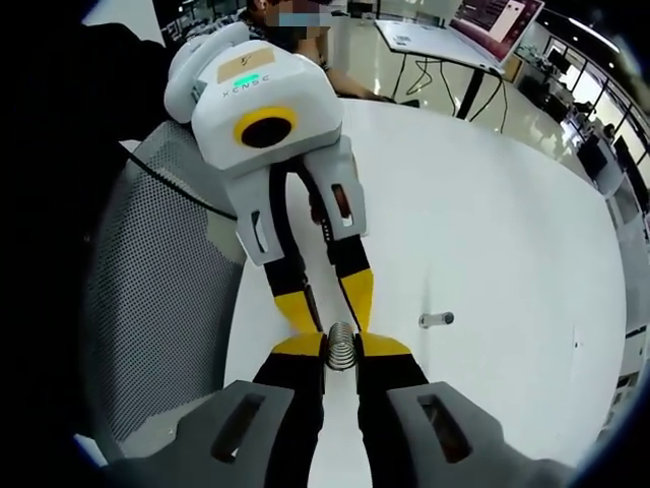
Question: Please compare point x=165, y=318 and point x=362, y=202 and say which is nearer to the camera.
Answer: Point x=362, y=202

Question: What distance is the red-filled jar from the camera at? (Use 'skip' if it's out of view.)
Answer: skip

